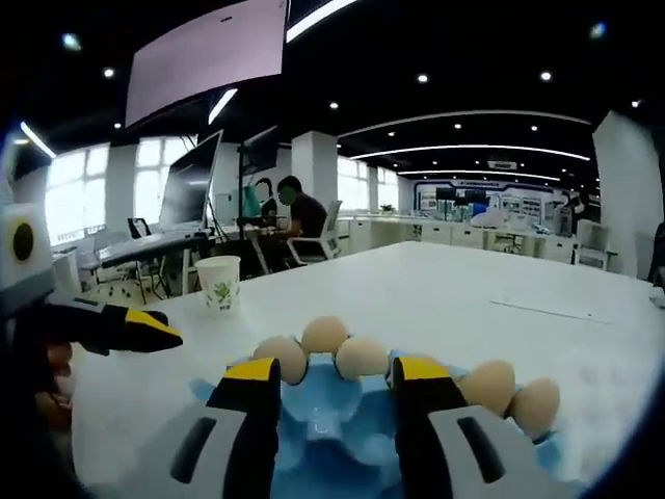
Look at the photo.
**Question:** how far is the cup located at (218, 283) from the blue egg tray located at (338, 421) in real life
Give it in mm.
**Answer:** about 250 mm

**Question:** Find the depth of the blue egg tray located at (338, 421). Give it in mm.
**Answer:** about 96 mm

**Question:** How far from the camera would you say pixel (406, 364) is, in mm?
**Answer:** about 95 mm

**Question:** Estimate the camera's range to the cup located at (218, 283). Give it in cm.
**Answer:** about 27.5 cm

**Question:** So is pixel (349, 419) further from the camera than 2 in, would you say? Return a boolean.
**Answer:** true

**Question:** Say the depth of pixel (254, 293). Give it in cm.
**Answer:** about 39.8 cm

